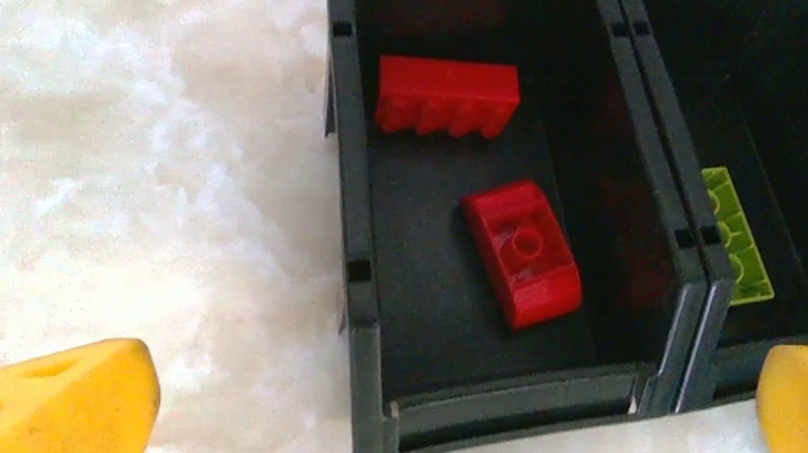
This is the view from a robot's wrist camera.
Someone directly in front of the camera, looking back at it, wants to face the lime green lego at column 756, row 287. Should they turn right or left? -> left
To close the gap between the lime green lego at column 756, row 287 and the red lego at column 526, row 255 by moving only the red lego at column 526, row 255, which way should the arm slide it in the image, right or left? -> right
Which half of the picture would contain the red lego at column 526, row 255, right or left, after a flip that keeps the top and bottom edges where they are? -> left
